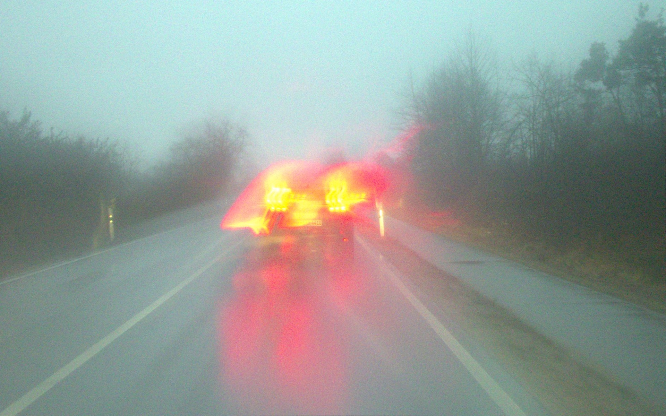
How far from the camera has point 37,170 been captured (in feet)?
163

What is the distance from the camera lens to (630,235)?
83.8ft

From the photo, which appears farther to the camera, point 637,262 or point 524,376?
point 637,262

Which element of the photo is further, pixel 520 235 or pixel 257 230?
pixel 520 235

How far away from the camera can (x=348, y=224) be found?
70.5 feet

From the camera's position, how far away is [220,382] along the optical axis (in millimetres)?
9125

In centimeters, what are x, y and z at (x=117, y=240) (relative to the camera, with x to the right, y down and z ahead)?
(-666, 113, 3716)

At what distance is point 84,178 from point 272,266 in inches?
1190

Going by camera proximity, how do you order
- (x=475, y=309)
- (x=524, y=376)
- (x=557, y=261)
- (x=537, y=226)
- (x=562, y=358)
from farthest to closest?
1. (x=537, y=226)
2. (x=557, y=261)
3. (x=475, y=309)
4. (x=562, y=358)
5. (x=524, y=376)

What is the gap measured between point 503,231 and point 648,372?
28.3m

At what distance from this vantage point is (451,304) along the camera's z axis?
16043 millimetres

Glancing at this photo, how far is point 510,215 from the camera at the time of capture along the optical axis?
40226 mm

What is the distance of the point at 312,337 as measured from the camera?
21383 mm

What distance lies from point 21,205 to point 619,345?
30264mm

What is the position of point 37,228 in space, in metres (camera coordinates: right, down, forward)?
(-9.62, 0.83, 39.04)

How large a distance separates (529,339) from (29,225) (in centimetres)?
2808

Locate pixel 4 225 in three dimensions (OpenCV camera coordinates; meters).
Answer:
(-9.87, 0.65, 35.91)

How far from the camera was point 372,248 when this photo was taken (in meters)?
21.5

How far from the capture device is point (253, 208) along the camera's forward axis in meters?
21.5

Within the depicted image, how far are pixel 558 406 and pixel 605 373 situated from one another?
239 cm

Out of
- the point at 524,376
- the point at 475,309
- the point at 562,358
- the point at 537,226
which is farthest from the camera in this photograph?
the point at 537,226

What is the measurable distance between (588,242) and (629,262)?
12.1 feet

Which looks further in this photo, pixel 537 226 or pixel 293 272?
pixel 537 226
